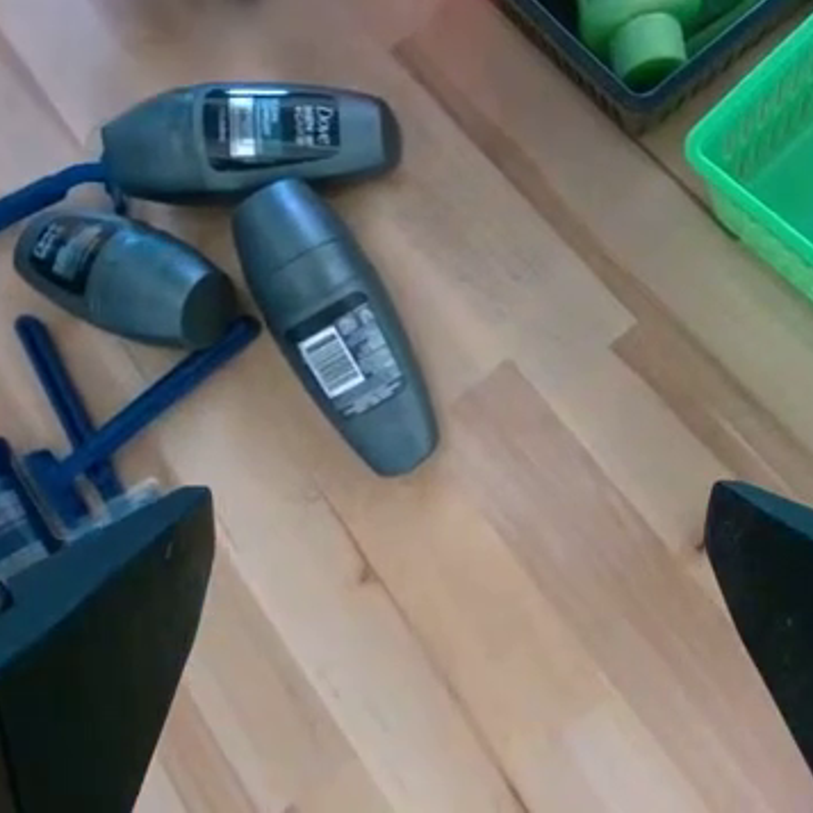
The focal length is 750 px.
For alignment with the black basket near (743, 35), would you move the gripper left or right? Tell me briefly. Right for the black basket near (743, 35).
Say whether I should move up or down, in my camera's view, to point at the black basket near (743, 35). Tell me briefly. Direction: up.
